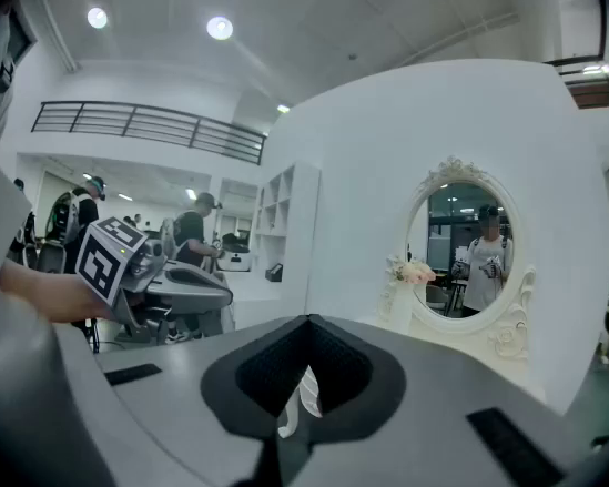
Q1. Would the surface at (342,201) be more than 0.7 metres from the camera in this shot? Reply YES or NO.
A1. YES

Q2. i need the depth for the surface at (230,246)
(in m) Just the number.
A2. 2.55

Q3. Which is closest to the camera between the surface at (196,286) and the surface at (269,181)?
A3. surface at (196,286)

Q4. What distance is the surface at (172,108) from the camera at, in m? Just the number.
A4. 2.38

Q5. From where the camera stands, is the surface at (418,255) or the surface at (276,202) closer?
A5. surface at (418,255)

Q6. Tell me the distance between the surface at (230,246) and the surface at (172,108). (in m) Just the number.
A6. 3.29

